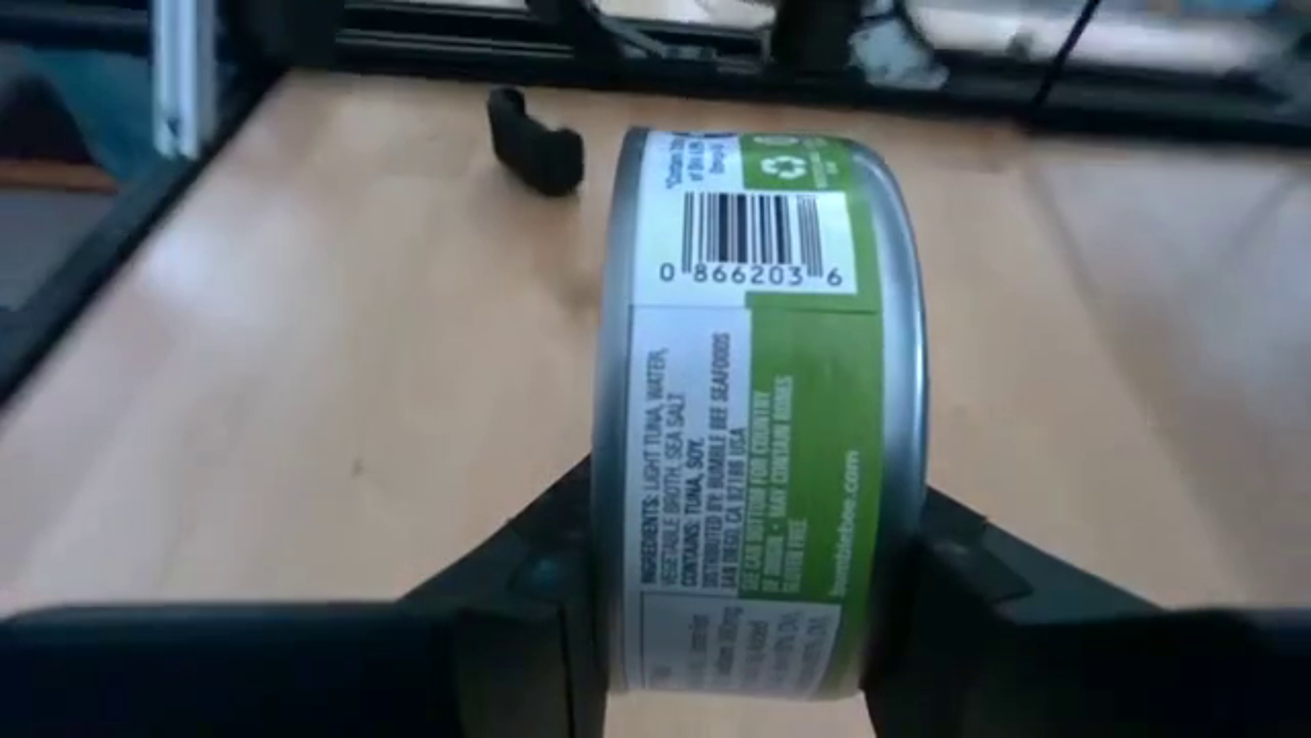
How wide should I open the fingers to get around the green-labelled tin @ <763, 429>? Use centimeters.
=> Around 3.5 cm across.
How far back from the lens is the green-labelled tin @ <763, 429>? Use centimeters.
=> Close to 6.9 cm.
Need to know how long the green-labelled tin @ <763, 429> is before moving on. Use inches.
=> 2.8 in or so.
